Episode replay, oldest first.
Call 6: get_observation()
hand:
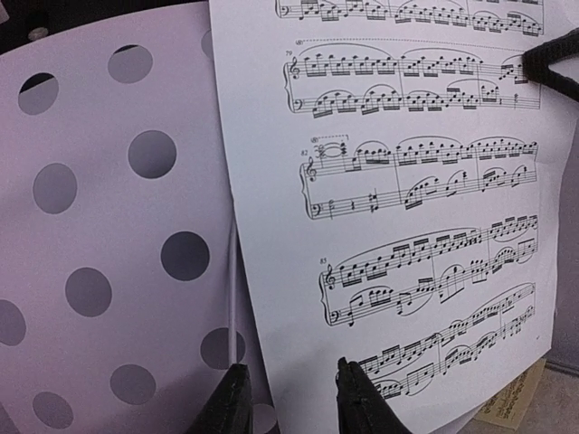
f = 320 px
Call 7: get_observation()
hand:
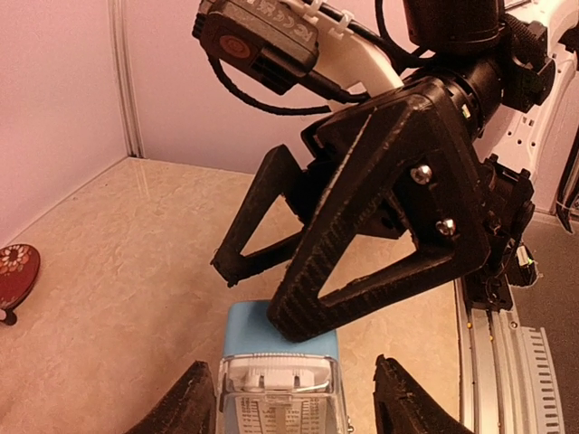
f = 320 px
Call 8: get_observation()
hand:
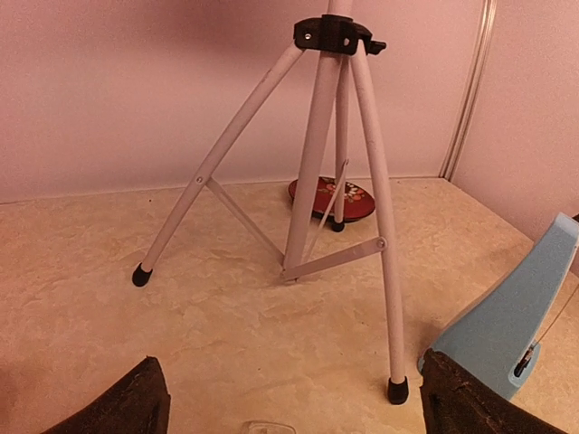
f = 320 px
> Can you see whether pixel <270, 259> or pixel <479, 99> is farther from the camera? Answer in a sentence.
Pixel <479, 99> is farther.
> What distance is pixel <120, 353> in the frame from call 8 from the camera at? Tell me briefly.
0.255 m.
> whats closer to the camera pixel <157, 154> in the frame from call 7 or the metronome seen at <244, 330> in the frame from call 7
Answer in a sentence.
The metronome seen at <244, 330> in the frame from call 7 is nearer.
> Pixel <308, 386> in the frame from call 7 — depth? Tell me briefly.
0.086 m from the camera.
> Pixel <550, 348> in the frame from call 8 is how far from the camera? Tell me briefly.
Estimated at 0.313 m.
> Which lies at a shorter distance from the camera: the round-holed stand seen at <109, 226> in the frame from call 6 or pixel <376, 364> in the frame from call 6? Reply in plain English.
the round-holed stand seen at <109, 226> in the frame from call 6
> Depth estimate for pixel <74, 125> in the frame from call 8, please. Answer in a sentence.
Its depth is about 0.435 m.
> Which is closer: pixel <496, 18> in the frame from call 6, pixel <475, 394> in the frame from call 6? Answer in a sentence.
Pixel <496, 18> in the frame from call 6 is in front.
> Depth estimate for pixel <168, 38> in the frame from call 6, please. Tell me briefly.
0.122 m.
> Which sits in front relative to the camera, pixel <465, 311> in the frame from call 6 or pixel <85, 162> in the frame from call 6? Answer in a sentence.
The nearer one is pixel <85, 162> in the frame from call 6.
